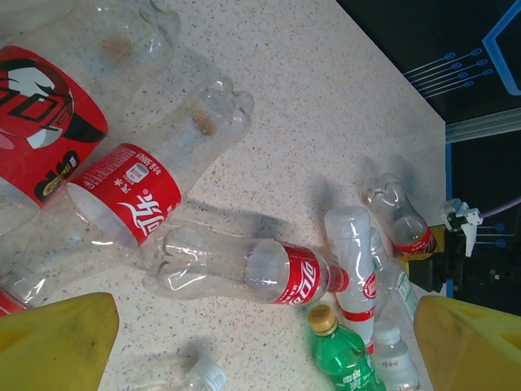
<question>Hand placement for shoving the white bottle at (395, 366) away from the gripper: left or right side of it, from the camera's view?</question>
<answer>Left</answer>
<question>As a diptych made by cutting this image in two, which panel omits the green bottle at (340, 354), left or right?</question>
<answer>Left</answer>
